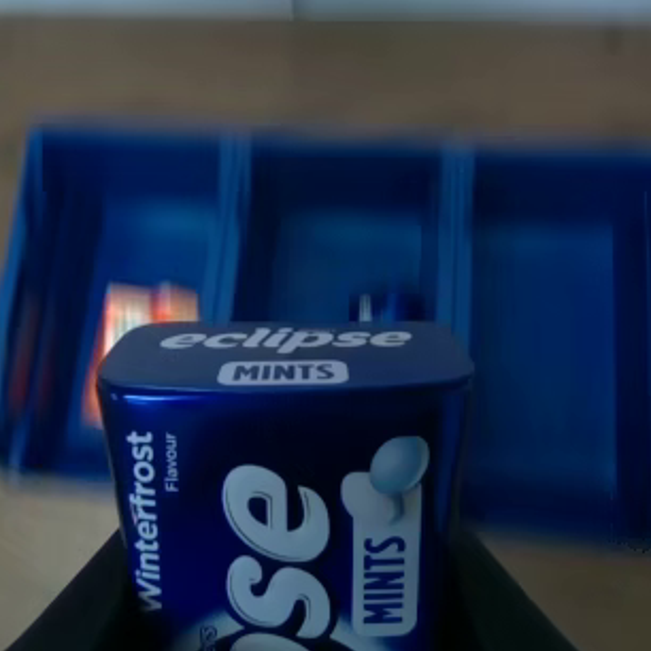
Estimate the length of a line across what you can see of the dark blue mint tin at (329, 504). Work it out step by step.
True size ≈ 3.3 cm
Opposite edges: (118, 504), (454, 504)
Size in the image = 454 - 118 = 336 px
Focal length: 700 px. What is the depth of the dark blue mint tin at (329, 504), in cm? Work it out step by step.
Distance from the camera = focal length · true size / size in the image = 700 · 3.3 / 336 = 6.9 cm
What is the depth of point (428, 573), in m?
0.07
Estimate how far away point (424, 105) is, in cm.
40.3
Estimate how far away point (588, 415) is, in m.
0.35
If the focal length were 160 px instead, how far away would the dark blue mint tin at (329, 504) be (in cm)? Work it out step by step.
Distance from the camera = focal length · true size / size in the image = 160 · 3.3 / 336 = 1.6 cm
